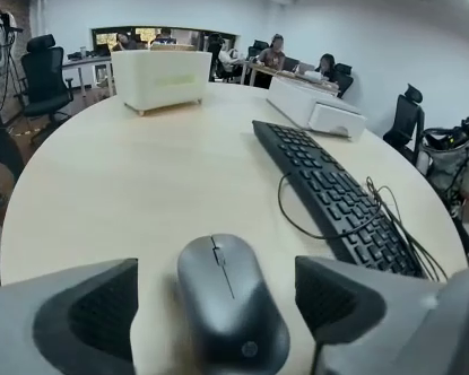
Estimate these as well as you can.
Between the dark grey mouse @ column 232, row 313 and point column 365, row 94, the one more in the foreground is the dark grey mouse @ column 232, row 313.
Point column 230, row 307 sits 9 centimeters from the camera.
Of point column 72, row 111 and point column 173, row 132, the camera is farther from point column 72, row 111.
Between the dark grey mouse @ column 232, row 313 and point column 72, row 111, the distance is 332 centimeters.
A straight line from point column 365, row 94 to point column 230, row 307 would be 341 centimeters long.
